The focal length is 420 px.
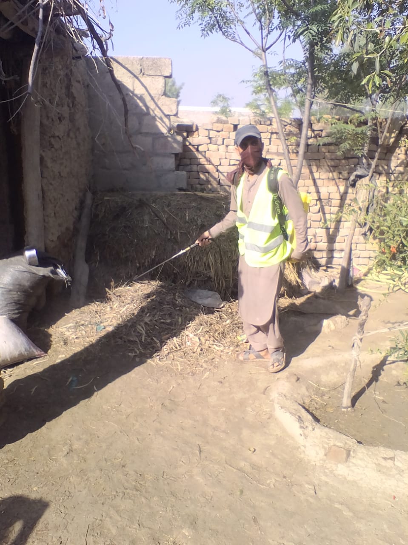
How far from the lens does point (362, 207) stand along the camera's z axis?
179 inches

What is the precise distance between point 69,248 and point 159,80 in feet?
8.93

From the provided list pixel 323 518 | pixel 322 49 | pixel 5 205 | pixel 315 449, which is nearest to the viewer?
pixel 323 518

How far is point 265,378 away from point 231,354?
521 millimetres

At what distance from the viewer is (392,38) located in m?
3.41

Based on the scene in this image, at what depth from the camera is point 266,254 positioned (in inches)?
137

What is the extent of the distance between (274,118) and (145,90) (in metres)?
1.85

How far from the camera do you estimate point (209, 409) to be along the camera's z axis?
3.23 meters

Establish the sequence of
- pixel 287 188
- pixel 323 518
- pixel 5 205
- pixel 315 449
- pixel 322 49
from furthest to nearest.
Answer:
pixel 322 49, pixel 5 205, pixel 287 188, pixel 315 449, pixel 323 518

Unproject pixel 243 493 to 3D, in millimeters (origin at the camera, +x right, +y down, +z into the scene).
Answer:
(228, 1269, 2412)

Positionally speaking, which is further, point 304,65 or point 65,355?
point 304,65

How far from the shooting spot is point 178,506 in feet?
7.54

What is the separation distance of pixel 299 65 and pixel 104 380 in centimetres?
480

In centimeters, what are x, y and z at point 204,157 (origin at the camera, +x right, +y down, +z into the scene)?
(0, -170, 620)

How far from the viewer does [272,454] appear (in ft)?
9.00

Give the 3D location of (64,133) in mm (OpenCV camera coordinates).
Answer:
(-1513, -1511, 4547)

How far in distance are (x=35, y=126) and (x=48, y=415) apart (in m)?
2.58

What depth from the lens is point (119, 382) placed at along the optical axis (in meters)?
3.50

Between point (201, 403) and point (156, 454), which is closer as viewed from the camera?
point (156, 454)

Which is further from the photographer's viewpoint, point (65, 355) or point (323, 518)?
point (65, 355)

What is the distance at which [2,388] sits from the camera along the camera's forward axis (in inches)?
114

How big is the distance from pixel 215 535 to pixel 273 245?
2.12 meters

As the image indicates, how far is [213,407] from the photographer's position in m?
3.26
